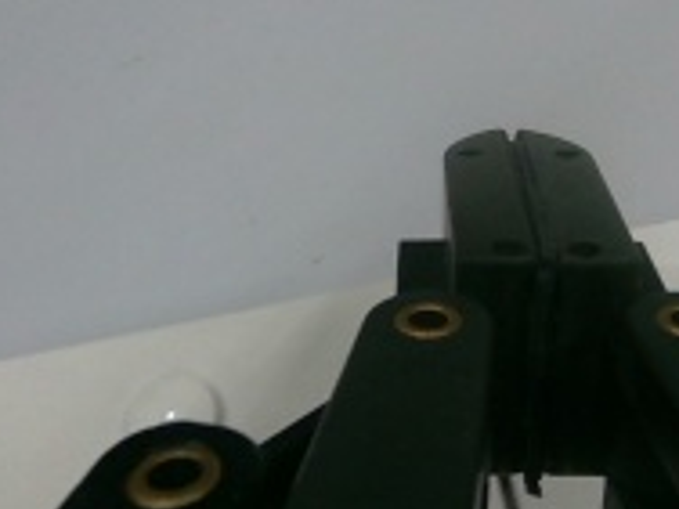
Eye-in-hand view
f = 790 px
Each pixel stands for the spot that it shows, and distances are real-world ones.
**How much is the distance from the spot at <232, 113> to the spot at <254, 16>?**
Measured point to point, the spot at <232, 113> and the spot at <254, 16> are 1.3 inches apart.

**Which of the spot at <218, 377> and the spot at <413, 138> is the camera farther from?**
Depth comparison of the spot at <218, 377> and the spot at <413, 138>: the farther is the spot at <413, 138>.

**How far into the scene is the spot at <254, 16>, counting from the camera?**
The range from the camera to the spot at <254, 16> is 8.6 inches.

